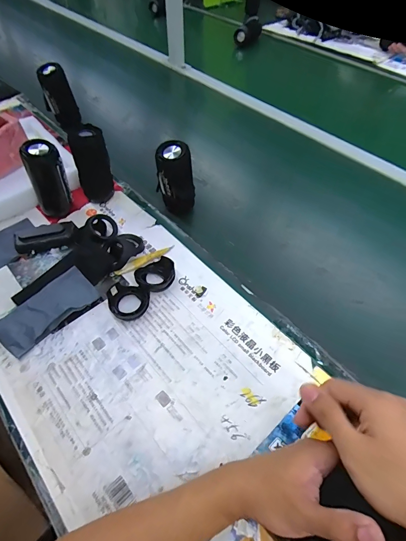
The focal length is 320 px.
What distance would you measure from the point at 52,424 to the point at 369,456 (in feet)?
1.251

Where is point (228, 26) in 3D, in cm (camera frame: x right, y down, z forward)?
(11.7, -111.2, 144.2)

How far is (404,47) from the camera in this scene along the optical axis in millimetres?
1216

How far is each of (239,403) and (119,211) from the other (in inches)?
17.82

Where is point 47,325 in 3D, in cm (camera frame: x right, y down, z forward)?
(-24.3, 8.6, 49.5)

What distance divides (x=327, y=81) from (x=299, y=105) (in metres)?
0.136

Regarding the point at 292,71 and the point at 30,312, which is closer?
the point at 30,312

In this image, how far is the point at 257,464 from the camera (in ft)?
1.049

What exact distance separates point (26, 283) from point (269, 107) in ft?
2.826

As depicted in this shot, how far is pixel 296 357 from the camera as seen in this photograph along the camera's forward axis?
47.7 centimetres

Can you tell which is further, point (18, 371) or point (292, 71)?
point (292, 71)

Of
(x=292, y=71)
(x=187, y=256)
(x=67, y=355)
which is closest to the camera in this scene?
(x=67, y=355)

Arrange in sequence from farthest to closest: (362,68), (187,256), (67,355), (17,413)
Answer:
(362,68)
(187,256)
(67,355)
(17,413)

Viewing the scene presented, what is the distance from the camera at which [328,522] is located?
0.839ft

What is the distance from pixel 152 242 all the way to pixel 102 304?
0.525 feet

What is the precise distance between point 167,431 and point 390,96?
149.5 cm

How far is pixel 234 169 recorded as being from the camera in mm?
886

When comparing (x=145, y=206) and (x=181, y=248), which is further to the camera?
(x=145, y=206)

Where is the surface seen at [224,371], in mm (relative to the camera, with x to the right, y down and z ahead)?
(31, 150, 468)

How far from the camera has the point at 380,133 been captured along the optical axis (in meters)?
1.360

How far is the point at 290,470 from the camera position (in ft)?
0.982

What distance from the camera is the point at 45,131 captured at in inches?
30.68

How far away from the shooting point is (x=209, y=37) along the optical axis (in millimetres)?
1519
